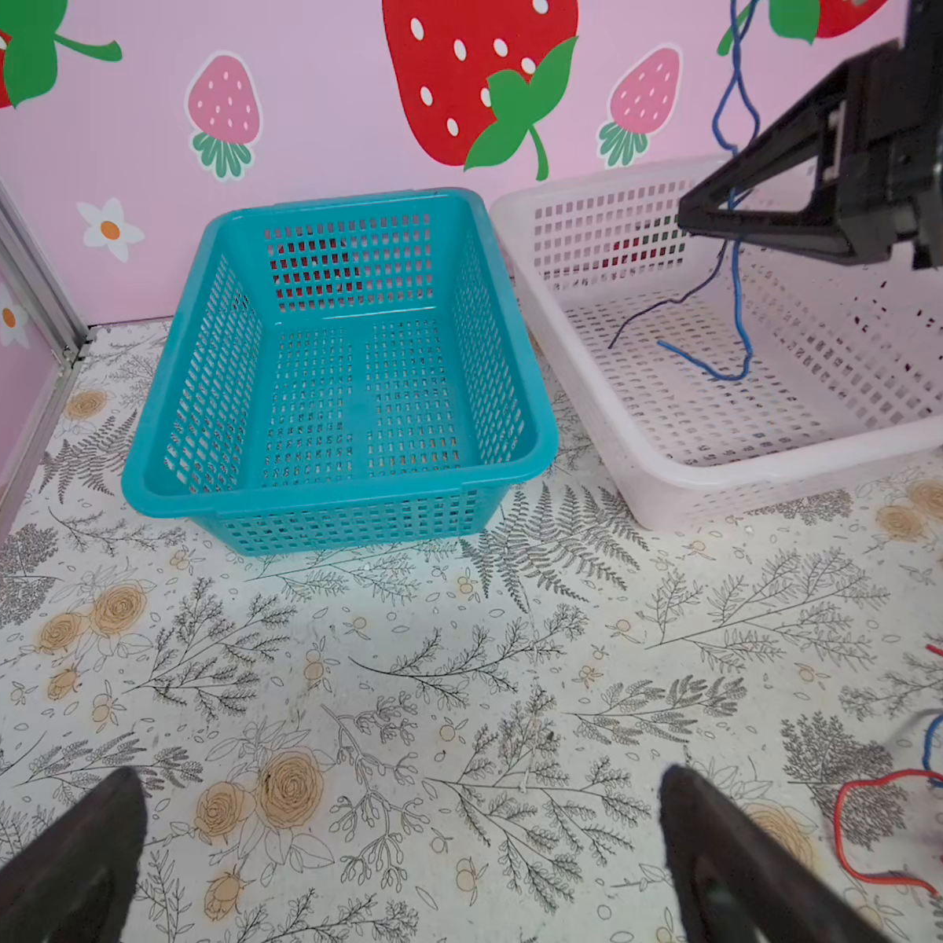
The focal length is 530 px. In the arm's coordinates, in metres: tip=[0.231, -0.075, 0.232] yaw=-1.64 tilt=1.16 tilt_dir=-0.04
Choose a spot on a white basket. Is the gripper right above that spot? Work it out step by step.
White basket: pixel (735, 477)
Where the gripper would land: (434, 909)
Error right in the image ≈ 0.173 m
Error up in the image ≈ 0.166 m
Image right, in the arm's axes = (cos(yaw), sin(yaw)) = (cos(-1.64), sin(-1.64)) = (-0.069, -0.998)
Image up, in the arm's axes = (-sin(yaw), cos(yaw)) = (0.998, -0.069)
Move = error right × image right + error up × image up = 0.173 × (-0.069, -0.998) + 0.166 × (0.998, -0.069) = (0.154, -0.184) m
Target = tip + move = (0.231, -0.075) + (0.154, -0.184) = (0.385, -0.259) m
Distance to move = √(0.154² + (-0.184)²) = 0.240 m
Lined up (within 0.02 m)? 0.240 ≥ 0.02, so no
